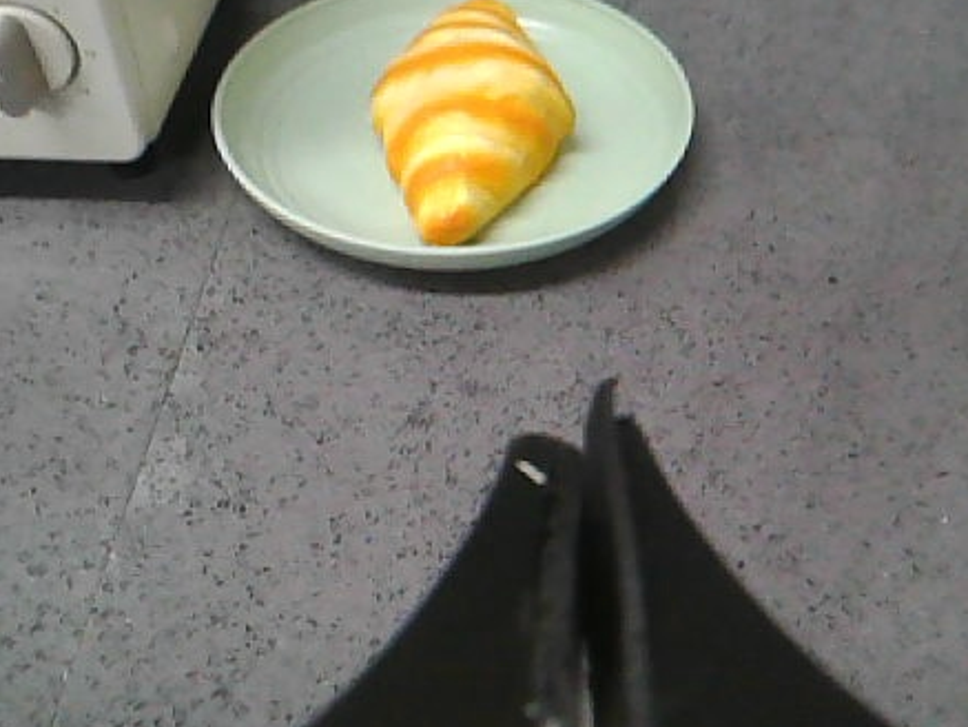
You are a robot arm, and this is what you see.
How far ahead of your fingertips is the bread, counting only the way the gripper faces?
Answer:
30.6 cm.
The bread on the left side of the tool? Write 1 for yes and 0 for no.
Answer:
1
